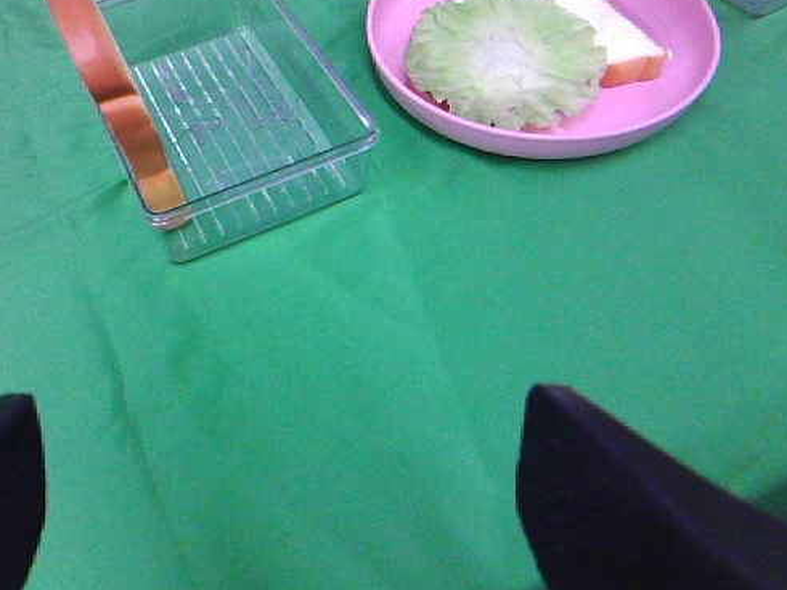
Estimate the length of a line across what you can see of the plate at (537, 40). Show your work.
Physical size ≈ 20.8 cm
Edges: (368, 40), (720, 40)
Apparent size = 720 - 368 = 352 px
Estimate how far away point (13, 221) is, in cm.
46.5
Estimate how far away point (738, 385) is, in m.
0.375
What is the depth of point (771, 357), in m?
0.382
